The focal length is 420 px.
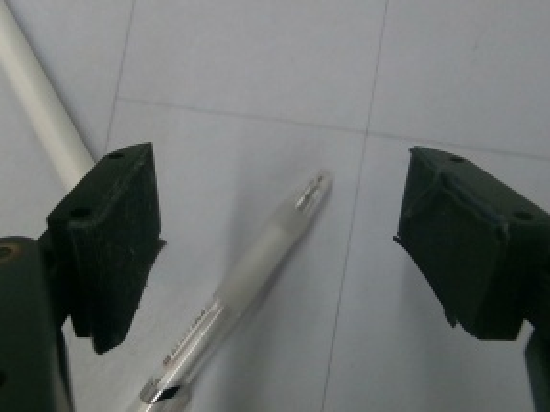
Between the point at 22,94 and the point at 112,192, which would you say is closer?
the point at 112,192

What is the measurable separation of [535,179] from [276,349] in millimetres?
102

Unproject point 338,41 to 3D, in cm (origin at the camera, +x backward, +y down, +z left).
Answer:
(-14.8, -5.8, -2.2)

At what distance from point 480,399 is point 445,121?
0.092m

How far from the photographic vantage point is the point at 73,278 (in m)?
0.076

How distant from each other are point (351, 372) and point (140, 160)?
0.321ft

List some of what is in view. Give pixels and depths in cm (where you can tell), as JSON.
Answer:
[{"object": "clear pen", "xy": [250, 280]}, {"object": "long white stick", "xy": [27, 79], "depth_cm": 14.7}]

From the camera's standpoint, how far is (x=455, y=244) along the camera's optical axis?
8.9 centimetres

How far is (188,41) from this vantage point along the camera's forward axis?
15.2cm

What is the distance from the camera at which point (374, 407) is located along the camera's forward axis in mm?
138

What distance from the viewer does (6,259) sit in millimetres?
70

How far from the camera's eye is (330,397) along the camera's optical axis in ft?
0.457

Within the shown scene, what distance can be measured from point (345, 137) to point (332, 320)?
6.3 centimetres

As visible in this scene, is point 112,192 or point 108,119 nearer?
point 112,192

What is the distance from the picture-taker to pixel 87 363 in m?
0.146

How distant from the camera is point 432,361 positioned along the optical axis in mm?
138

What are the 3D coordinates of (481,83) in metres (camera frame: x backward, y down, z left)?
(-0.143, -0.041, -0.069)
